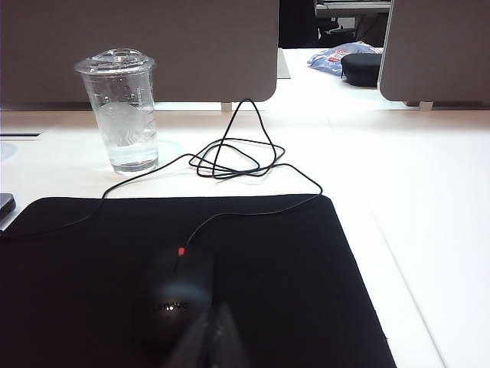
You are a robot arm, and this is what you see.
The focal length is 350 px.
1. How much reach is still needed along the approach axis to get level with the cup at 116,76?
34.6 centimeters forward.
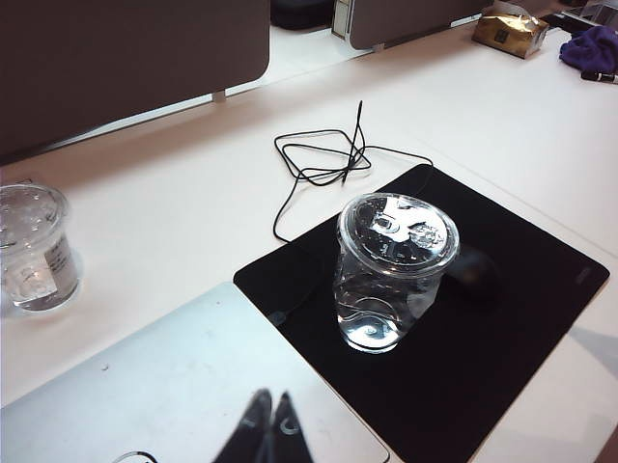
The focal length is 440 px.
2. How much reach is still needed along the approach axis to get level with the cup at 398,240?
23.5 centimeters forward.
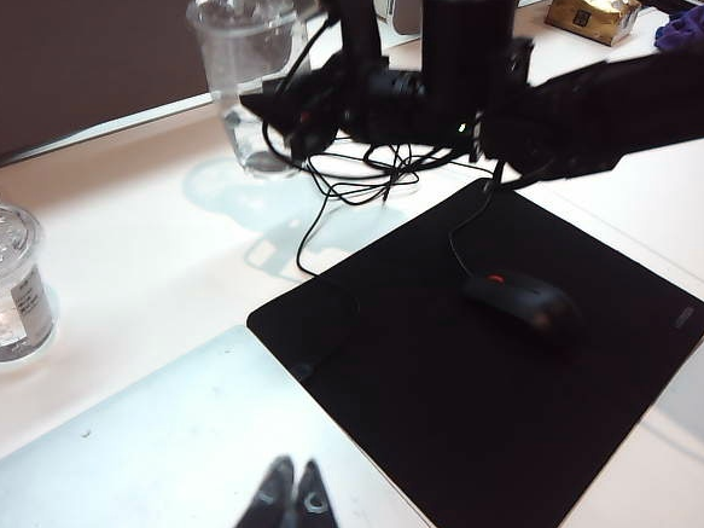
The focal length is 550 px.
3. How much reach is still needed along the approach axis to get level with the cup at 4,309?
26.0 centimeters forward.
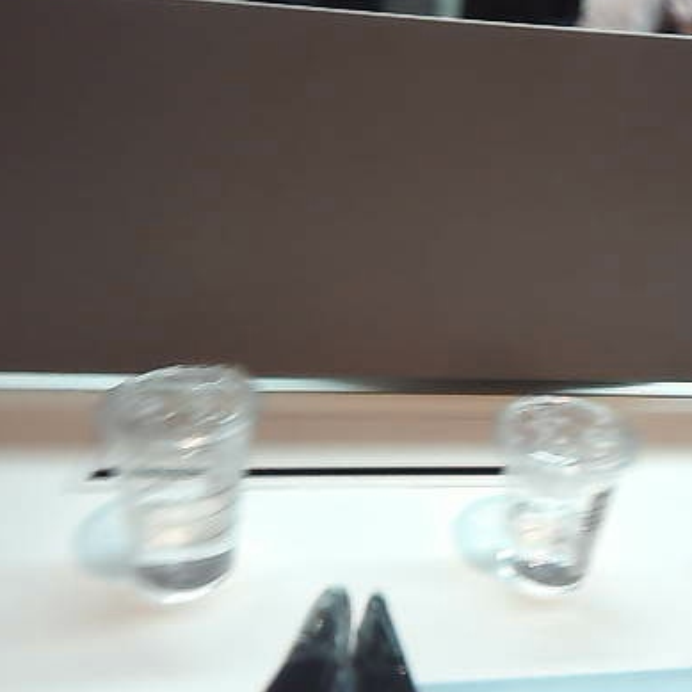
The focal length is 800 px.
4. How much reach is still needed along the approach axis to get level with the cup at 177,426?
31.3 centimeters forward.
